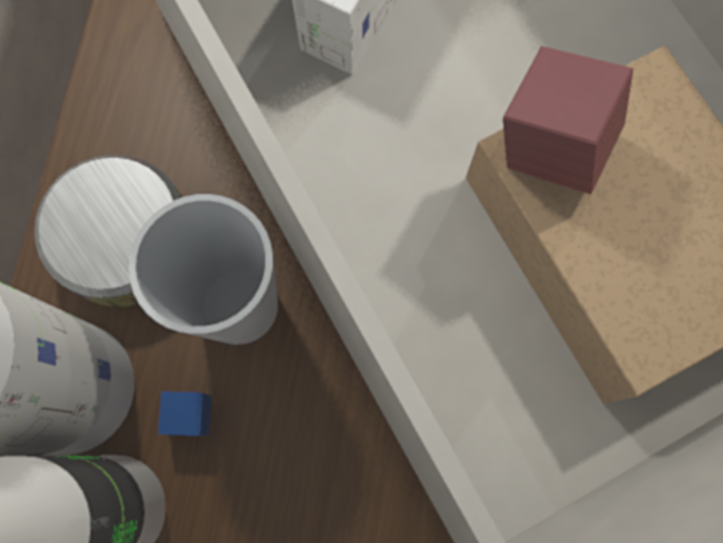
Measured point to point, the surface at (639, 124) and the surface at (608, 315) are 108 millimeters apart.
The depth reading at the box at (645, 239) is 384 millimeters.
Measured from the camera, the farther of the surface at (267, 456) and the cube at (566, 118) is the surface at (267, 456).
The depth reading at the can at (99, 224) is 413 millimeters.
